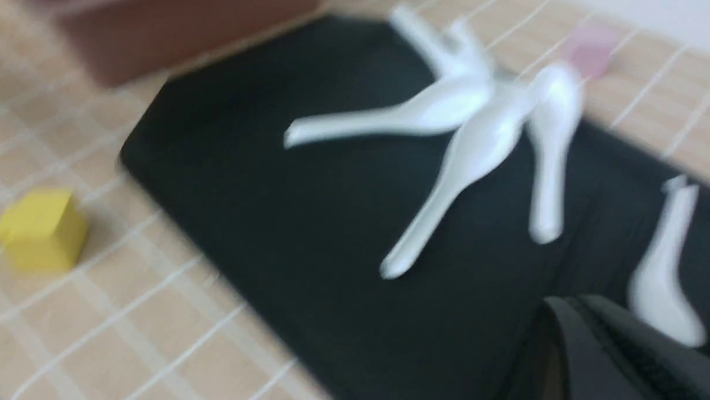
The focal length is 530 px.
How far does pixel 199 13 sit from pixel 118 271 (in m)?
0.23

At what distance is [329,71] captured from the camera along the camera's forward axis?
48.2cm

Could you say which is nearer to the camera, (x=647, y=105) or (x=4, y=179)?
(x=4, y=179)

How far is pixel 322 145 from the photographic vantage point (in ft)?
1.37

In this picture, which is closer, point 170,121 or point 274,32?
point 170,121

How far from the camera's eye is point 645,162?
39.2 centimetres

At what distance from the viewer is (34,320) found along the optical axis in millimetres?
320

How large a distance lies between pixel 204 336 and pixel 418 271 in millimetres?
136

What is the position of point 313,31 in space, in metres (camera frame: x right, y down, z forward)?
(-0.038, -0.156, 0.498)

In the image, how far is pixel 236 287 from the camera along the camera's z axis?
33.2 cm

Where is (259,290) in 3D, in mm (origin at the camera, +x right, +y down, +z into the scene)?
(-60, 56, 330)

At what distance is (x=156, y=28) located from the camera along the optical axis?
44.2 centimetres

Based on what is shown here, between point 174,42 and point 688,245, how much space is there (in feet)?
1.41

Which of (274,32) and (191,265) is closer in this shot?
(191,265)

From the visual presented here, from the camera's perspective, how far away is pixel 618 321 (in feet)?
0.31

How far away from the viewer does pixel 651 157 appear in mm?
390

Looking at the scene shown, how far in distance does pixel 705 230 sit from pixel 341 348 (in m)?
0.26

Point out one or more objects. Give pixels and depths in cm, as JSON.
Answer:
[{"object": "yellow block", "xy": [42, 229], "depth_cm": 32.1}]
